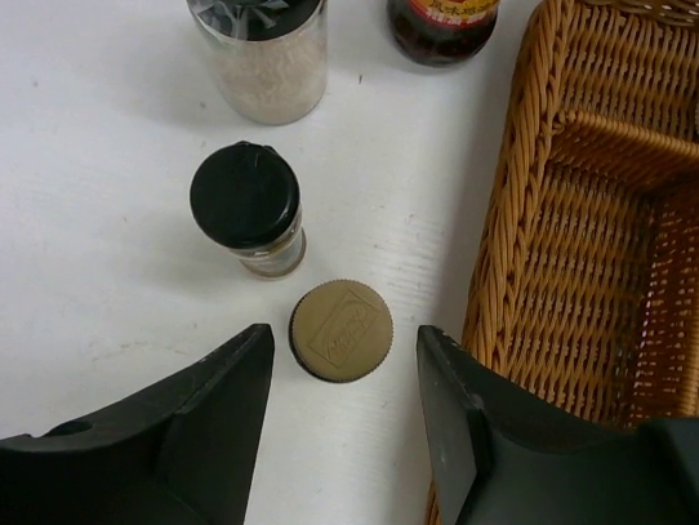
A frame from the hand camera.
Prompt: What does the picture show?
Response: A black gripper is above a tan-capped container on a white surface, with other bottles and jars and a brown wicker basket nearby.

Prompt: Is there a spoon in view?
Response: No, there's no spoon.

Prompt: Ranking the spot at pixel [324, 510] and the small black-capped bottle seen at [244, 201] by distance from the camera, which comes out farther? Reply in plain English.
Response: The spot at pixel [324, 510], it's more distant.

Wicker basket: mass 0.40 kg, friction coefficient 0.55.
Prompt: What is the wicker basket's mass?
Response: The wicker basket's mass is 0.40 kg.

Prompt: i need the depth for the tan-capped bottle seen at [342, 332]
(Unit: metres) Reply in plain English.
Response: 0.132 m from the camera.

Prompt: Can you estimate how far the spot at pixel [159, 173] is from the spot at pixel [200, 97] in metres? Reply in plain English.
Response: About 0.052 m.

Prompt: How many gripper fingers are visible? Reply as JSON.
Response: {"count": 2}

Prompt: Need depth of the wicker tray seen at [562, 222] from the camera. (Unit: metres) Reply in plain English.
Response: Its depth is about 0.294 m.

